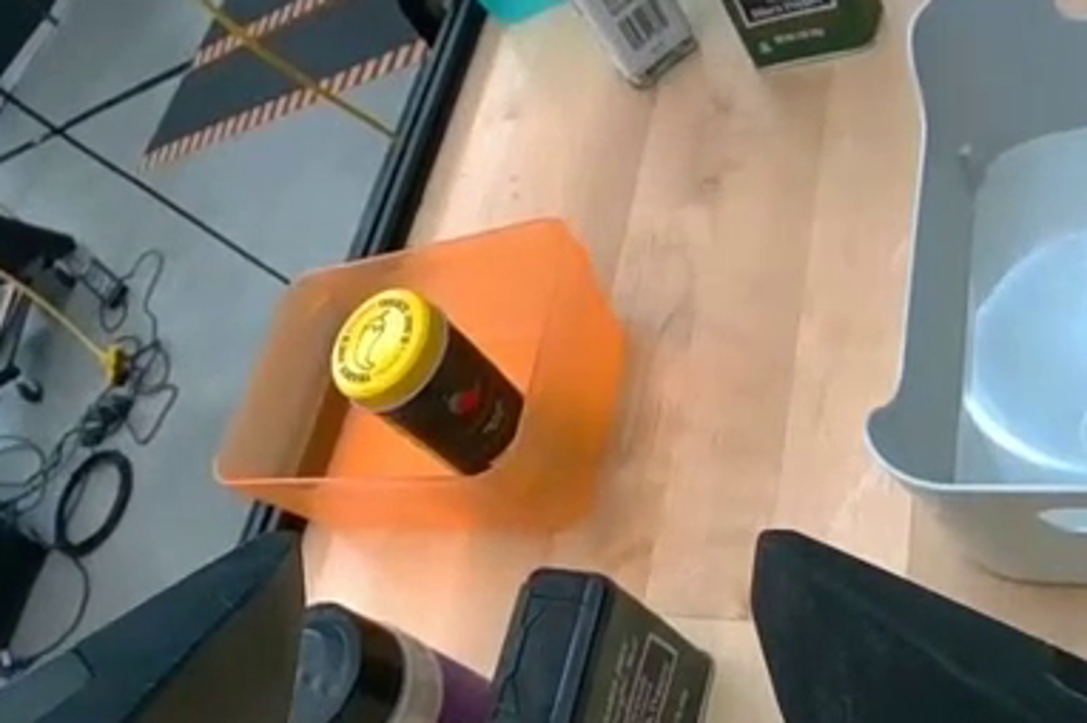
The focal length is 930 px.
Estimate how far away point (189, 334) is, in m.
2.504
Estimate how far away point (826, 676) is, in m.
0.089
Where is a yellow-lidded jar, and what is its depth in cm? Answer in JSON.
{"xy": [408, 362], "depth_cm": 34.1}
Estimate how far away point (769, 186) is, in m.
0.424
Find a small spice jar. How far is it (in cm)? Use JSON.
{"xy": [635, 32], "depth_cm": 48.4}
